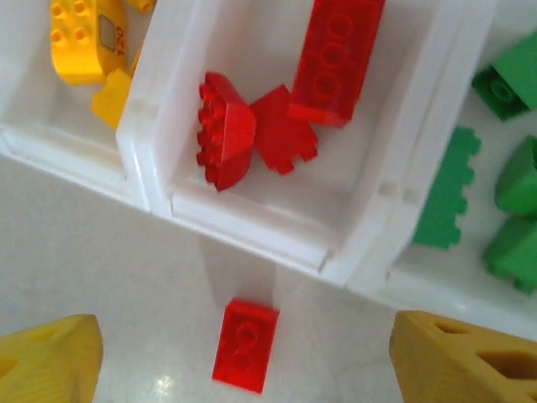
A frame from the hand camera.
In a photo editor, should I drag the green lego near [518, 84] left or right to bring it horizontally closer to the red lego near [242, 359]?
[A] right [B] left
[B]
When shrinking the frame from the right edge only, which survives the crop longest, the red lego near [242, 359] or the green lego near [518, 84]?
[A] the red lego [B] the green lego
[A]
